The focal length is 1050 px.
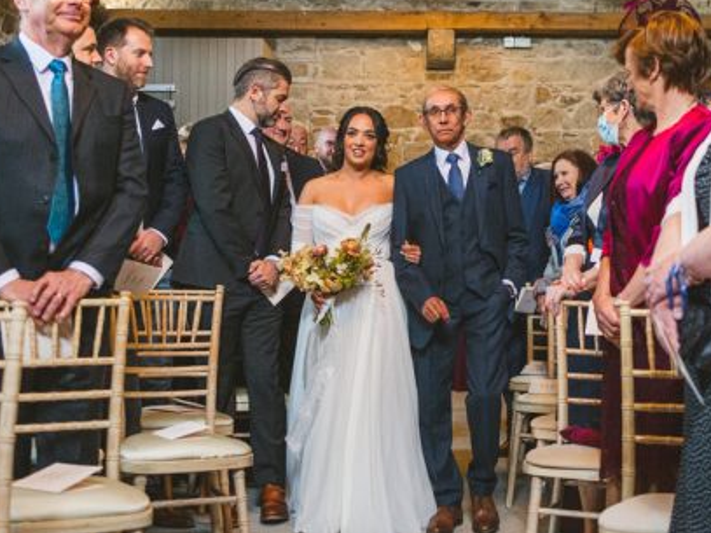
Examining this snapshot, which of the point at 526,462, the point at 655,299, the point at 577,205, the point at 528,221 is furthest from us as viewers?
the point at 528,221

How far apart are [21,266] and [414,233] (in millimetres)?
2003

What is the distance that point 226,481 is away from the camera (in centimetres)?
391

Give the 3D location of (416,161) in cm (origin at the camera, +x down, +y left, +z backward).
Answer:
(-48, -28, -473)

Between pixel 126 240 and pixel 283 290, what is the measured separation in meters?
1.58

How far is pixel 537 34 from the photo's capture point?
9112mm

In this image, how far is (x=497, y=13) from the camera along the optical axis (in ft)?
29.6

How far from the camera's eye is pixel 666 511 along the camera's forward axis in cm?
253

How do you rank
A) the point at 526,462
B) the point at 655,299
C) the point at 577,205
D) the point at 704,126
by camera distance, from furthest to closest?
the point at 577,205 → the point at 526,462 → the point at 704,126 → the point at 655,299

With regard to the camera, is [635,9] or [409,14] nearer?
[635,9]

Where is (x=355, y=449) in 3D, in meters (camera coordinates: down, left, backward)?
(0.78, 0.00, -4.45)

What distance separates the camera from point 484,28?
899cm

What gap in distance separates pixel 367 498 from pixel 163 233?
1462 mm

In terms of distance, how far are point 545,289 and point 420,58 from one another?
15.4 feet

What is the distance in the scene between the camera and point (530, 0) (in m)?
9.31

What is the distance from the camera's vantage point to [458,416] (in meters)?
7.48

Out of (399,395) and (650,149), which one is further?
(399,395)

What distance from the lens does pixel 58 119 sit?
10.6 ft

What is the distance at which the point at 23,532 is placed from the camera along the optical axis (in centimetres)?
248

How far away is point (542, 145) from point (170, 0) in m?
3.57

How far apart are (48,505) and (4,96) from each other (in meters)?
1.30

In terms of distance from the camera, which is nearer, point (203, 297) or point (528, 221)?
point (203, 297)

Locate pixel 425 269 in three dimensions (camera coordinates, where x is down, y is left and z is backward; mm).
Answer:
(16, -314, -4692)
